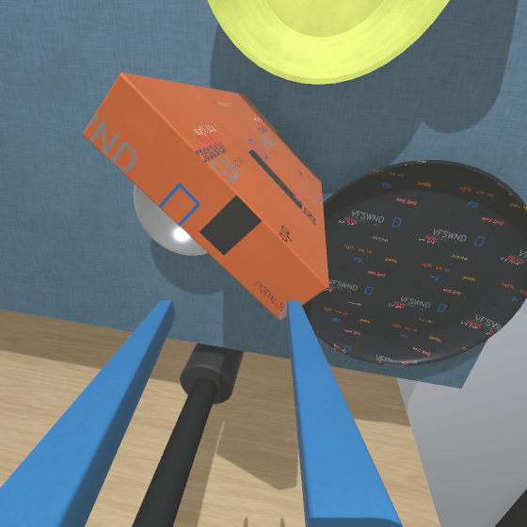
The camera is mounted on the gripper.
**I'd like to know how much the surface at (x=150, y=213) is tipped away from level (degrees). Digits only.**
57

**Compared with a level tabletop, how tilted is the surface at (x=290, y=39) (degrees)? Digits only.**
46

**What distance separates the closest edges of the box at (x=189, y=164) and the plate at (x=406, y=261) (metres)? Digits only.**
0.016

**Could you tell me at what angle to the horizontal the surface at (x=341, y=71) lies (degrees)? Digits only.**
60

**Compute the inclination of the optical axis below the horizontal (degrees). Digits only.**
62

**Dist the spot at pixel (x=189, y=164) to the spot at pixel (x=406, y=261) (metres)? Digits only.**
0.325

